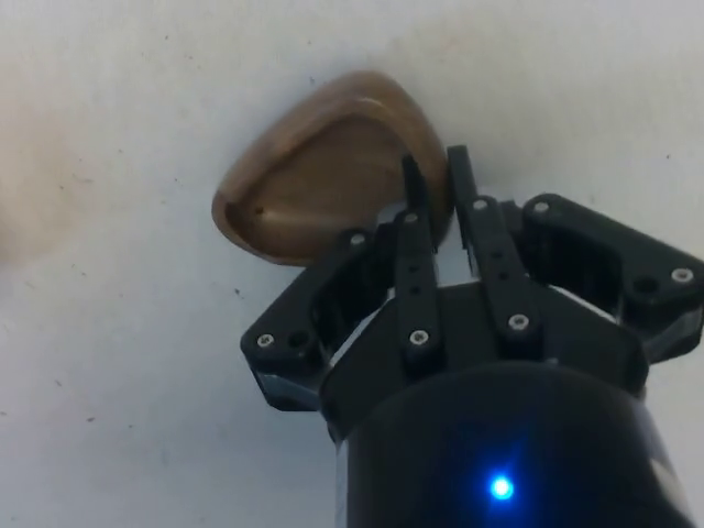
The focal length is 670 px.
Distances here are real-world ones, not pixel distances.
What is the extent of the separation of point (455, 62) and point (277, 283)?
5.41 inches

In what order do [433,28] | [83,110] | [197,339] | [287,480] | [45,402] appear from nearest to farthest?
[433,28] → [83,110] → [197,339] → [45,402] → [287,480]

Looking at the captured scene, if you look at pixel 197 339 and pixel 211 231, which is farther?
pixel 197 339

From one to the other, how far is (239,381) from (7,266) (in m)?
0.13

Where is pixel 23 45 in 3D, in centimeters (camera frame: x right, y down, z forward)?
(-13.0, -9.1, 26.5)

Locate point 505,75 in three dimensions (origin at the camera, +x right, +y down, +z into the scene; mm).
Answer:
(61, -80, 269)

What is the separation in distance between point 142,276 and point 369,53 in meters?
0.16

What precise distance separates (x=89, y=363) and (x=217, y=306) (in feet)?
0.28

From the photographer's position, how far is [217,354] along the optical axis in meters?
0.37

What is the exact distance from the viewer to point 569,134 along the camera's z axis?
28.4 cm

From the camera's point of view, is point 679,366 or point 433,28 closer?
point 433,28

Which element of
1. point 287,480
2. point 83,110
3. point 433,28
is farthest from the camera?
point 287,480

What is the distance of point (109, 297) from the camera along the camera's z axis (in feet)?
1.13

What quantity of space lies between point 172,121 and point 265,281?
0.299 feet

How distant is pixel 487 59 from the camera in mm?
266

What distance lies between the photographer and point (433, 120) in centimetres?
28.1

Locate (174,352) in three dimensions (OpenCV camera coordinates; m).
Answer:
(-0.098, 0.042, 0.367)

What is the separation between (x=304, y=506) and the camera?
45.4cm

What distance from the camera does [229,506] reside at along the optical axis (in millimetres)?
456

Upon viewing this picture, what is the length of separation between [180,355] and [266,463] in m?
0.10

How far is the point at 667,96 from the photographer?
273 millimetres

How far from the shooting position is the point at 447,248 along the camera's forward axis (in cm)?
32.2

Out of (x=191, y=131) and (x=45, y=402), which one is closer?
(x=191, y=131)
